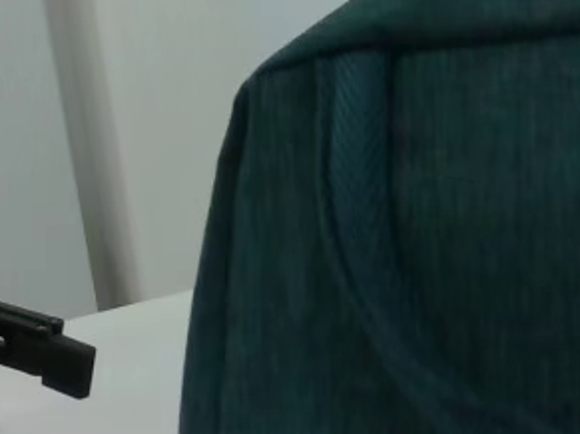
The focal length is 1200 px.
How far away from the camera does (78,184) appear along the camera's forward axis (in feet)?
4.443

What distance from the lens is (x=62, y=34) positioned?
132.6 cm

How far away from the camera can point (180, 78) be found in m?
1.119

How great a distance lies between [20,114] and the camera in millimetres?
1328

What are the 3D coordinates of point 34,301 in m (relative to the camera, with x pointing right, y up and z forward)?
(-0.288, -0.096, 1.351)

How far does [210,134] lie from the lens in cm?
109.5

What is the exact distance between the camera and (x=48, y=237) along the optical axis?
4.426 feet

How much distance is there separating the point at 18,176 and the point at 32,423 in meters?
0.789

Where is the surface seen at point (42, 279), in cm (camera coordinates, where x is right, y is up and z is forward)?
(-27.9, -7.1, 135.1)

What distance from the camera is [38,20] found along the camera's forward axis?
1.319 metres

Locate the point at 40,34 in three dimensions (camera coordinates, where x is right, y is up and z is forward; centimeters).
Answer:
(-27.5, 20.2, 132.1)

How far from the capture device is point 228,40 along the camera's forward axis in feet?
3.368

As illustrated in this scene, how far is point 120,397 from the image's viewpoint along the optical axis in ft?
1.977

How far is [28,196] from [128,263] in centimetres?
14.1
